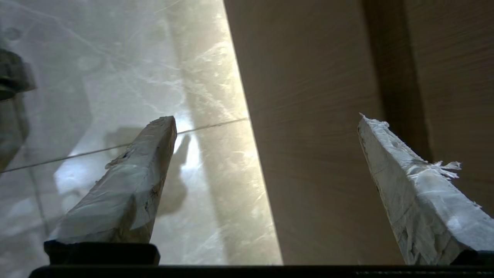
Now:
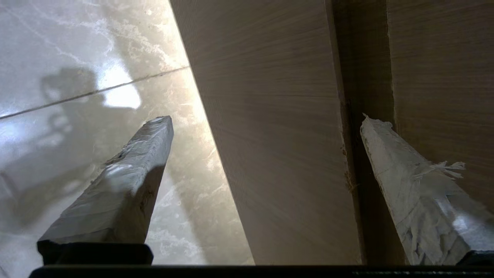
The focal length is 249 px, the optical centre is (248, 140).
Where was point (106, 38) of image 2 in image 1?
[180, 93]
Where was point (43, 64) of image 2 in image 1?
[131, 112]
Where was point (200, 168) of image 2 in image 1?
[245, 214]
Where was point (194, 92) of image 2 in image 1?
[246, 141]
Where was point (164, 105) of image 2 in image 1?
[219, 151]
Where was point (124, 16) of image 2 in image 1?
[196, 77]
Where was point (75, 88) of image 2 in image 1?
hidden
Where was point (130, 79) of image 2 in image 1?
[194, 127]
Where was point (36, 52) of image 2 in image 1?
[128, 103]
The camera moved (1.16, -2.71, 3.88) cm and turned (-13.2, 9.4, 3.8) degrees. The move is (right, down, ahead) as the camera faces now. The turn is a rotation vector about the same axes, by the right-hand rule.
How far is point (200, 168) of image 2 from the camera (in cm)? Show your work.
Same point in image 1: (245, 214)
Lens distortion: small
With the camera's turn undone = (245, 214) rotated by (13.2, -9.4, -3.8) degrees = (207, 156)
Parallax in y = 156 - 168 = -12 px
Pixels from centre = 156 - 140 = 16 px
Depth = (focal length * move down - pixels from centre * move ahead) / parallax = (249 * (-2.71) - 16 * 3.88) / (-12) = (-674.79 - 62.08) / (-12) = -736.87 / (-12) = 61.4 cm
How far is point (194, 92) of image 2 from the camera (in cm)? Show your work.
Same point in image 1: (246, 141)
Lens distortion: small
With the camera's turn undone = (246, 141) rotated by (13.2, -9.4, -3.8) degrees = (202, 84)
Parallax in x = 202 - 194 = 8 px, too small to triangulate
Depth: about 58.2 cm
